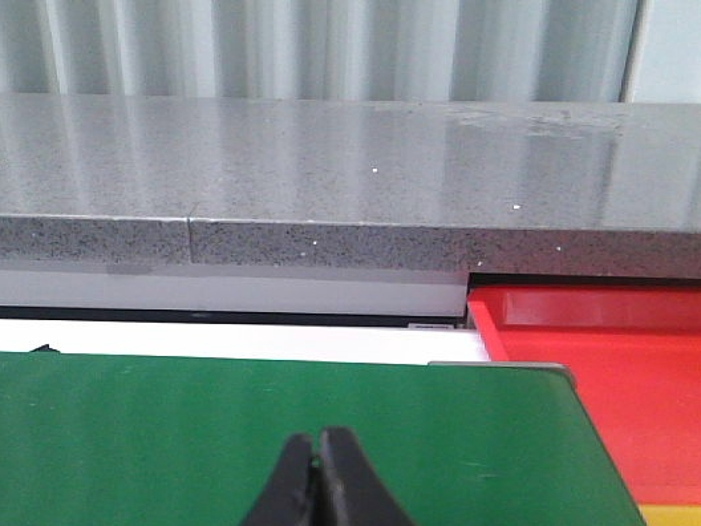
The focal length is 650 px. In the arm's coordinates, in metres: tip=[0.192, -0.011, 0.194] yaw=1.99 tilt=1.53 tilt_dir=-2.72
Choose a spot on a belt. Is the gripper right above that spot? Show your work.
Belt: at (225, 458)
Going straight down, the gripper lands: below the image
Offset right in the image ≈ -0.040 m
Offset up in the image ≈ 0.145 m
Image right, in the arm's axes = (cos(yaw), sin(yaw)) = (cos(1.99), sin(1.99)) = (-0.407, 0.913)
Image up, in the arm's axes = (-sin(yaw), cos(yaw)) = (-0.913, -0.407)
Move = offset right × image right + offset up × image up = -0.040 × (-0.407, 0.913) + 0.145 × (-0.913, -0.407) = (-0.116, -0.096) m
Target = tip + move = (0.192, -0.011) + (-0.116, -0.096) = (0.076, -0.107) m
Length of the move = √((-0.116)² + (-0.096)²) = 0.151 m
Lined up (within 0.02 m)? 0.151 ≥ 0.02, so no
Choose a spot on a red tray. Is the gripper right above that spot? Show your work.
Red tray: at (635, 385)
Going straight down, the gripper lands: below the image
Offset right in the image ≈ 0.228 m
Offset up in the image ≈ 0.318 m
Image right, in the arm's axes = (cos(yaw), sin(yaw)) = (cos(1.99), sin(1.99)) = (-0.407, 0.913)
Image up, in the arm's axes = (-sin(yaw), cos(yaw)) = (-0.913, -0.407)
Move = offset right × image right + offset up × image up = 0.228 × (-0.407, 0.913) + 0.318 × (-0.913, -0.407) = (-0.383, 0.079) m
Target = tip + move = (0.192, -0.011) + (-0.383, 0.079) = (-0.191, 0.068) m
Length of the move = √((-0.383)² + 0.079²) = 0.391 m
Lined up (within 0.02 m)? 0.391 ≥ 0.02, so no
